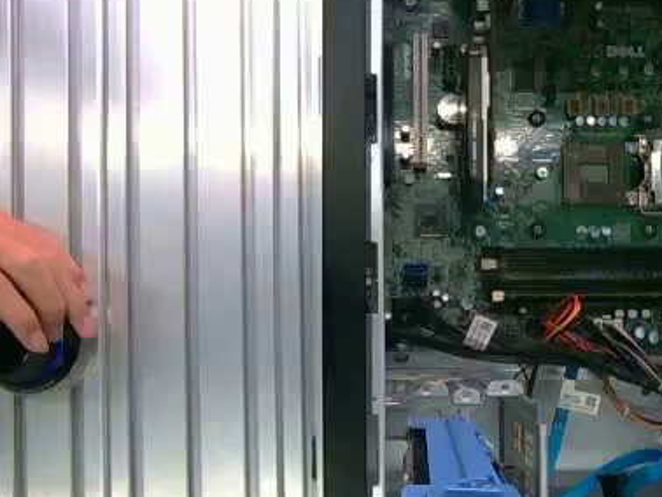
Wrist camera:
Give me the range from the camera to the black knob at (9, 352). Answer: 17.7in, roughly.
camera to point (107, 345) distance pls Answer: Close to 19.5in.
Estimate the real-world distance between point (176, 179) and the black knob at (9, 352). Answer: Approximately 6.1in.
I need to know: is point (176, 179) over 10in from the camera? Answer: Yep.
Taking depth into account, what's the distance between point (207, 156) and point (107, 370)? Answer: Close to 6.4in.
